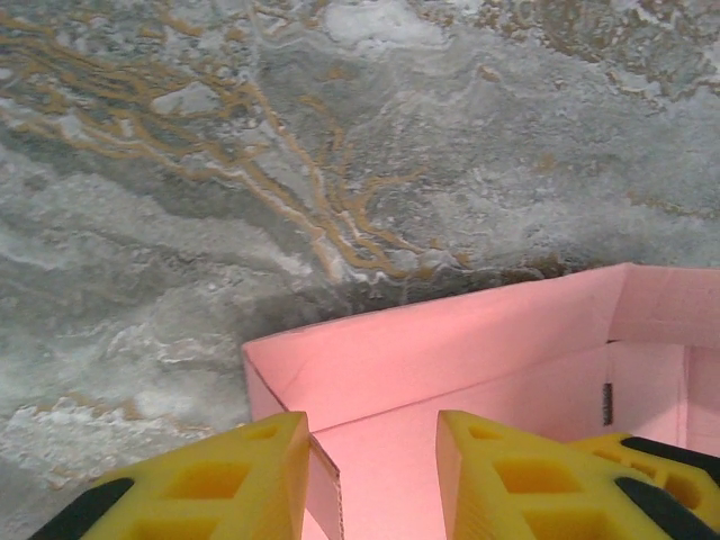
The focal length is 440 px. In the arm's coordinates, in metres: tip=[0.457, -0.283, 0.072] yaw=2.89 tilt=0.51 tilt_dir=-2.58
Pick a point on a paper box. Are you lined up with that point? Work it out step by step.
Paper box: at (591, 353)
Where the gripper would land: (318, 373)
Error right in the image: about 0.116 m
Error up in the image: about -0.007 m, after correcting for the viewing angle (in raw pixels, the point is above the landing spot)
Image right, in the arm's axes = (cos(yaw), sin(yaw)) = (cos(2.89), sin(2.89)) = (-0.969, 0.249)
Image up, in the arm's axes = (-sin(yaw), cos(yaw)) = (-0.249, -0.969)
Move = error right * image right + error up * image up = 0.116 * (-0.969, 0.249) + (-0.007) * (-0.249, -0.969) = (-0.111, 0.036) m
New position = tip + move = (0.457, -0.283) + (-0.111, 0.036) = (0.346, -0.247) m
Length of the move = sqrt((-0.111)^2 + 0.036^2) = 0.117 m
Lined up (within 0.02 m)? 0.117 >= 0.02, so no
